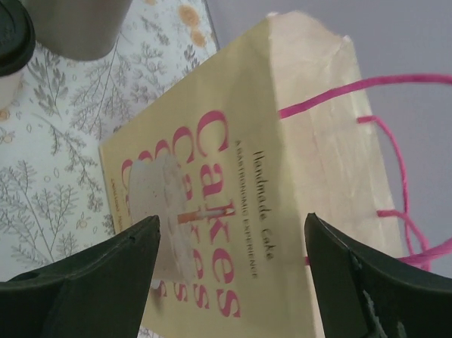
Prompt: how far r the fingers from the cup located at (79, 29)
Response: It's 30.4 cm.

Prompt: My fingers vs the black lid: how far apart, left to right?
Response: That's 17.3 cm left.

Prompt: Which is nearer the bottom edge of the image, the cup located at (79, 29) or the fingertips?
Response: The fingertips are nearer the bottom of the image than the cup located at (79, 29).

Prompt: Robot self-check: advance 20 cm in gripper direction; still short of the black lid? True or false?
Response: False.

